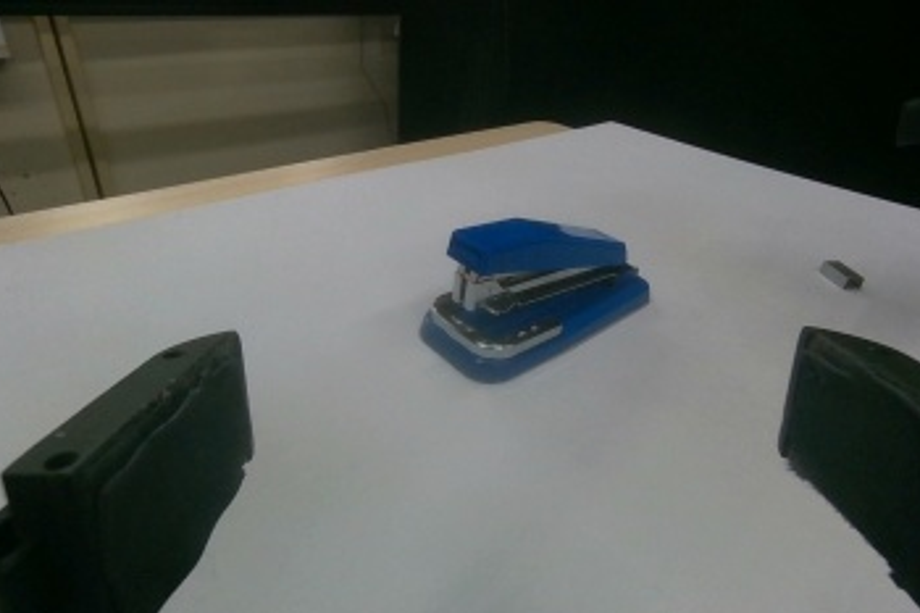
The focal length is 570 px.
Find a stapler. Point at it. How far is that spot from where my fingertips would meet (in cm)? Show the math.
Where the fingertips would meet: pixel (506, 354), depth ≈ 11.4 cm
Stapler: pixel (548, 282), depth ≈ 28.6 cm
Ahead = object depth - fingertip depth = 28.6 - 11.4 = 17.2 cm
Right of the fingertips ≈ 3.6 cm
Down from the fingertips ≈ -2.4 cm
Total distance = √(ahead² + right² + down²) = √(17.2² + 3.6² + (-2.4)²) = 17.7 cm
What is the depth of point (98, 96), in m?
1.249
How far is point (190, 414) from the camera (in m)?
0.072
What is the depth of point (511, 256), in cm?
25.1
